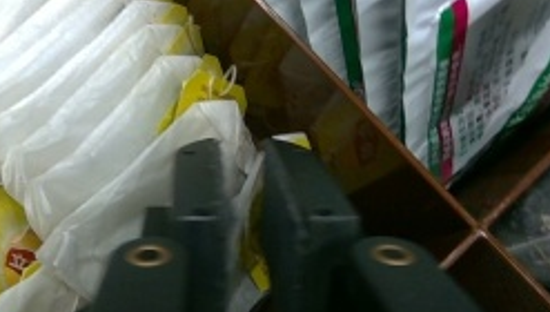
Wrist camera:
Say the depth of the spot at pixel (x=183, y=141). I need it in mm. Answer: Approximately 108 millimeters
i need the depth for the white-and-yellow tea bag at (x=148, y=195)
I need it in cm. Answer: Approximately 10.1 centimeters
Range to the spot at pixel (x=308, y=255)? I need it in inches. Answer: Approximately 3.1 inches
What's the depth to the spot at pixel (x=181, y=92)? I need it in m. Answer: Approximately 0.111 meters
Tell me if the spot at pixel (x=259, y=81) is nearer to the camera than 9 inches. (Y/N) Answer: Y
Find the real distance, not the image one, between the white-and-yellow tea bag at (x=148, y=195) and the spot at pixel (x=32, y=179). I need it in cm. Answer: Approximately 2.4 centimeters
